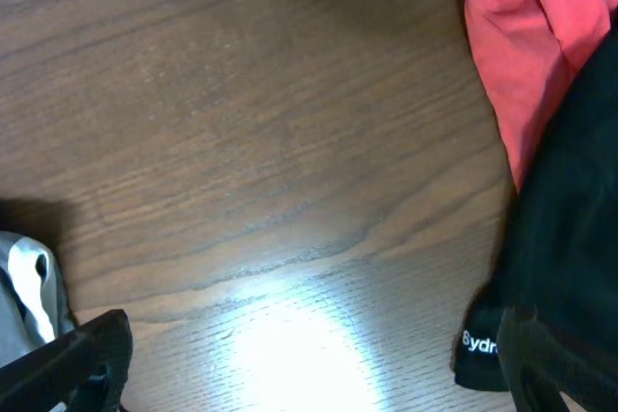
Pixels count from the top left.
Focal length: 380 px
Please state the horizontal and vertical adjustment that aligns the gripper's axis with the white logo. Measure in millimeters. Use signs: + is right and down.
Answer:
(117, 121)
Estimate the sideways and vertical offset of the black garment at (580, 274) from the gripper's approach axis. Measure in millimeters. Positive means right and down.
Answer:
(173, 70)
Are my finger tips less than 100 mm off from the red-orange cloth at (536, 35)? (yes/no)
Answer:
No
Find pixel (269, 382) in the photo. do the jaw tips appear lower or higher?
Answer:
Higher
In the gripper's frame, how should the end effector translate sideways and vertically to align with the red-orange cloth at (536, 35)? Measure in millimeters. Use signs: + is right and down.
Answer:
(137, -70)
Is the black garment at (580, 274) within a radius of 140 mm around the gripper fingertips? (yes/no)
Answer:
No
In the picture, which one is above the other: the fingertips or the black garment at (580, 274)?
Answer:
The black garment at (580, 274)
